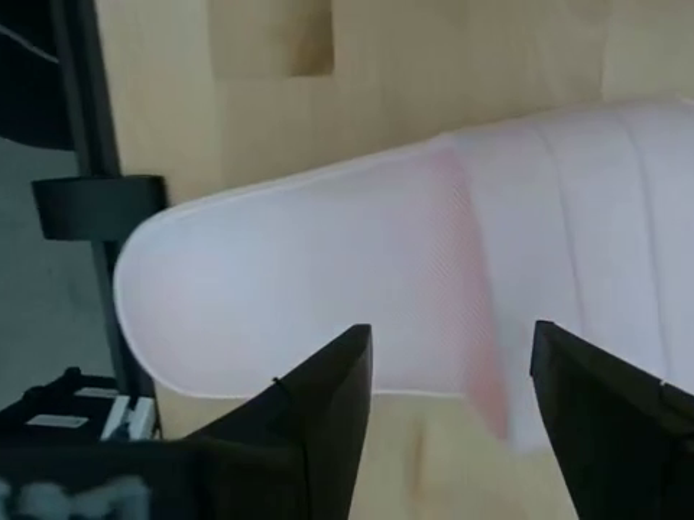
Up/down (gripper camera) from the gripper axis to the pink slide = up
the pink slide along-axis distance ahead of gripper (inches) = 1.0
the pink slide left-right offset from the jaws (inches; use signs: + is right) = 2.2
